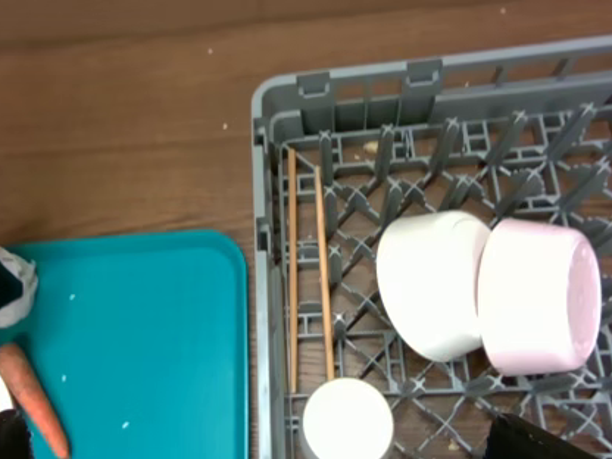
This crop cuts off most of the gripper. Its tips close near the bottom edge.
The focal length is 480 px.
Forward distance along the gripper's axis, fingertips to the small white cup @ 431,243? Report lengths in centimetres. 24.3 cm.
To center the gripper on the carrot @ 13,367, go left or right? Left.
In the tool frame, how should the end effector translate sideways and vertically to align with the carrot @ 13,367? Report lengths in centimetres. Left by 23.6 cm, down by 21.1 cm.
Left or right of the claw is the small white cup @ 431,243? Right.
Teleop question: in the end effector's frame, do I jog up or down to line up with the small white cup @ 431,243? Down.
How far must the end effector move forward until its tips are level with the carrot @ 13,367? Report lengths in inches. 11.9 in.
